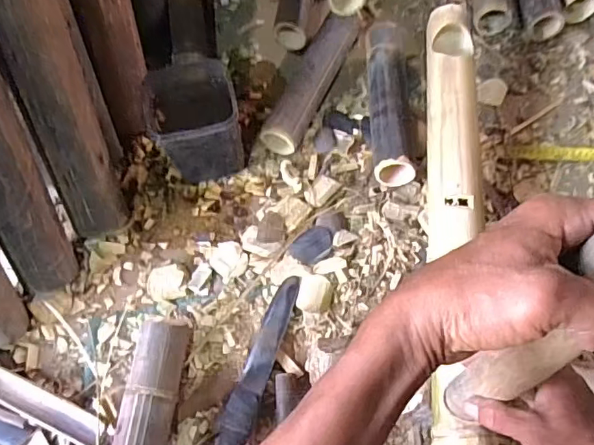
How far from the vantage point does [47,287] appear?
0.666 meters

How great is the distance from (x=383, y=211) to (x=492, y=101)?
0.253 meters

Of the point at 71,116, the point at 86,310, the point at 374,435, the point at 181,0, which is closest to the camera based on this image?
the point at 374,435

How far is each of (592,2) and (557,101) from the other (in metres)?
0.171

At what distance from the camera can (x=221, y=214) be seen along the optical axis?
0.732 metres

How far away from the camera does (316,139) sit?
77.2cm

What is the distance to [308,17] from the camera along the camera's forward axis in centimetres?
77.6

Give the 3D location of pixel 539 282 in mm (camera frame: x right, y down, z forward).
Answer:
(108, 27, 222)

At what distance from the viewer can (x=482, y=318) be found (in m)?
0.233

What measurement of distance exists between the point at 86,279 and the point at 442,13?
1.967 ft

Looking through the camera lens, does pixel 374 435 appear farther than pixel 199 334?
No

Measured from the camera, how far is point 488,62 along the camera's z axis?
2.669ft

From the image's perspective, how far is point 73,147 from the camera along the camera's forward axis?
2.040 feet

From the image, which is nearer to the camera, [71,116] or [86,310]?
[71,116]

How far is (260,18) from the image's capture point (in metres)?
0.894

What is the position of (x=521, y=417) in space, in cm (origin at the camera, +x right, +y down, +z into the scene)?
(17.8, 15.4, 38.6)

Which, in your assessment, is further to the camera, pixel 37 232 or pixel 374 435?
pixel 37 232

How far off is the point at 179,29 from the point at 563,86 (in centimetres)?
59.2

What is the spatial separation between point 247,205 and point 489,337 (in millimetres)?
532

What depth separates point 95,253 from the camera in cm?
70.5

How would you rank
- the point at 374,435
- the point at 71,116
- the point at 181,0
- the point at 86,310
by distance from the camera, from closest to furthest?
the point at 374,435 < the point at 71,116 < the point at 86,310 < the point at 181,0

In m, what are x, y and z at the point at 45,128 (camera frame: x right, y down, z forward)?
(-0.277, -0.102, 0.604)

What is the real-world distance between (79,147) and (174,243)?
0.171m
